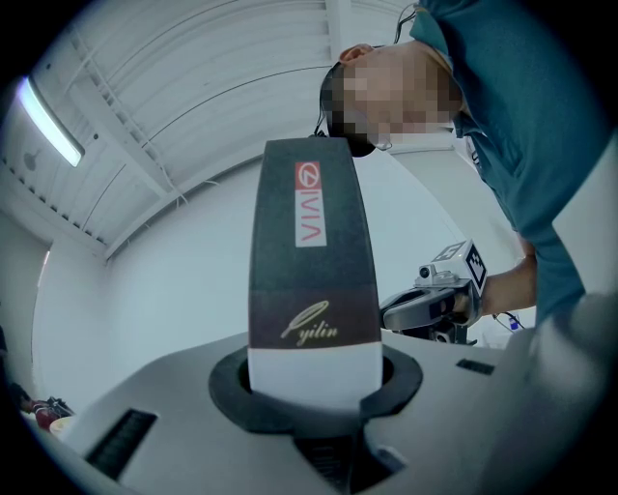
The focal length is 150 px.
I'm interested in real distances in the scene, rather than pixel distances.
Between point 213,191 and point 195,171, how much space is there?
30.1 cm

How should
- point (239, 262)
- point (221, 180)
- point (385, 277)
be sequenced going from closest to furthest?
point (385, 277), point (239, 262), point (221, 180)

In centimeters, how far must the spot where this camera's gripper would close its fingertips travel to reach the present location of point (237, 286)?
80.9

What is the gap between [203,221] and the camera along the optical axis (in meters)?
1.029

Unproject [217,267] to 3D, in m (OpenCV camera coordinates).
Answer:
(-0.595, 0.113, 0.845)

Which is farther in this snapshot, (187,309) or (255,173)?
(255,173)

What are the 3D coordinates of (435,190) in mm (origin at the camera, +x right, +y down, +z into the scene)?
(1161, -548, 1055)

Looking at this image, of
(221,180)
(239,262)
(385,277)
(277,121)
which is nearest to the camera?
(385,277)

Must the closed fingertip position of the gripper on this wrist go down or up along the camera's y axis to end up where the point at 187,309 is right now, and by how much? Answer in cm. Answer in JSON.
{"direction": "down", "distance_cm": 34.6}

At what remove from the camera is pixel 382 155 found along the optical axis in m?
1.058

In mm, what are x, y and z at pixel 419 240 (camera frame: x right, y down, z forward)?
(628, -55, 721)

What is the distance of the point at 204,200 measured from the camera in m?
1.139

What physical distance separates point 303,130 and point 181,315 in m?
1.727

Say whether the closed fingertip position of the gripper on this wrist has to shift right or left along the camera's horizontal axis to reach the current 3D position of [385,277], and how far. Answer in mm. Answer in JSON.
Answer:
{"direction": "right", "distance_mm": 372}

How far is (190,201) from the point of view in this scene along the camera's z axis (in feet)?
3.874

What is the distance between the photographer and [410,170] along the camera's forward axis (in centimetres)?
118.5

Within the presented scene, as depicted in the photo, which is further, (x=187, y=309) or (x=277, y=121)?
(x=277, y=121)

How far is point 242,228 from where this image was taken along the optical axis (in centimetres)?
92.9

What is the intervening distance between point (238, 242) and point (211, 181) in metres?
0.799

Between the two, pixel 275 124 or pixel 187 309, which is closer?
pixel 187 309

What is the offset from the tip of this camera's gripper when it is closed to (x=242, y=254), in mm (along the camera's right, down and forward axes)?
(-422, -23, 740)

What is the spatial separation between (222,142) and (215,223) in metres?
0.763

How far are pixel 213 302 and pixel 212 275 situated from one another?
174 millimetres

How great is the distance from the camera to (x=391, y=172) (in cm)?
95.7

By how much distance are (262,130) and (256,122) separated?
86mm

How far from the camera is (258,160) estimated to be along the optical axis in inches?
48.53

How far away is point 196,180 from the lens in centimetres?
104.8
